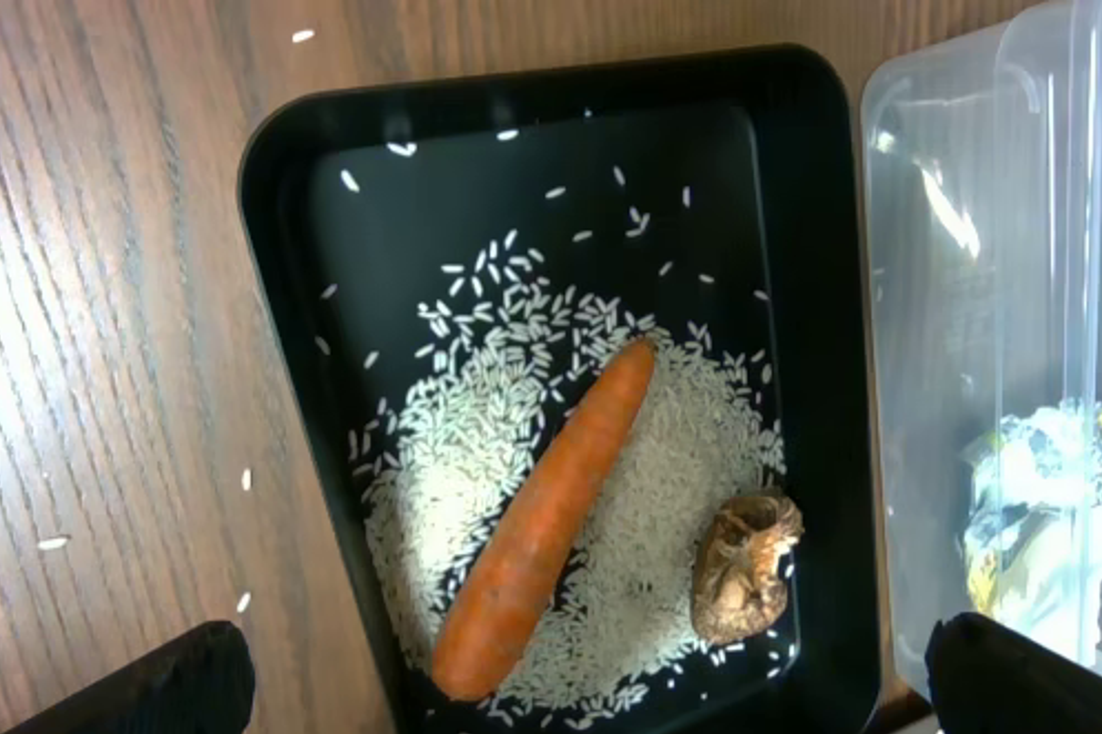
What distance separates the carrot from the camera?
Somewhere near 0.231 metres.

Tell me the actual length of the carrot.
0.133 metres or so.

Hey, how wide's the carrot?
About 0.023 metres, judging by the image.

